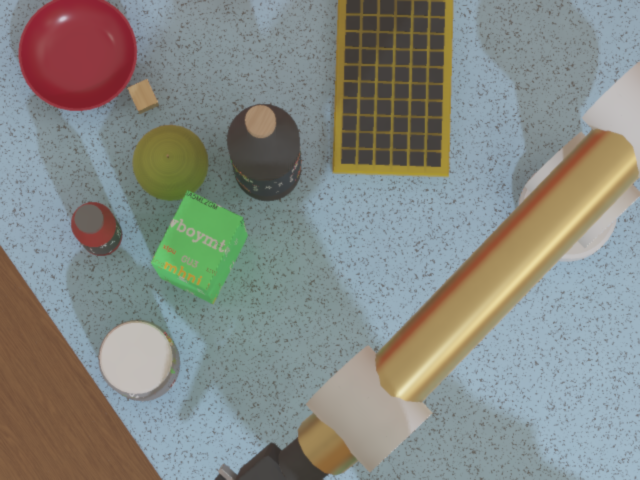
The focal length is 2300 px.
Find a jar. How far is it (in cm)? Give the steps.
Location: (139, 360)
Endpoints: (112, 388), (166, 333)
Size in the image = √((166 - 112)² + (388 - 333)²) = 77 px
True size ≈ 8.1 cm
Distance = focal length · true size / size in the image = 2300 · 8.1 / 77 = 241.9 cm
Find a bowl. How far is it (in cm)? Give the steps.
Location: (77, 53)
Endpoints: (18, 55), (136, 55)
Size in the image = 136 - 18 = 118 px
True size ≈ 13.1 cm
Distance = focal length · true size / size in the image = 2300 · 13.1 / 118 = 255.3 cm
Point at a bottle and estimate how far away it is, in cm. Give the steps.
Location: (96, 228)
Endpoints: (80, 241), (113, 216)
Size in the image = √((113 - 80)² + (241 - 216)²) = 41 px
True size ≈ 4.5 cm
Distance = focal length · true size / size in the image = 2300 · 4.5 / 41 = 252.4 cm
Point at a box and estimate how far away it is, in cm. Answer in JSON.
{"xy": [200, 247], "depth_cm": 240.5}
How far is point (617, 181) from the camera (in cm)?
216.9
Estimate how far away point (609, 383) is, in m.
2.544
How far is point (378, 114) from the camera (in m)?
2.568
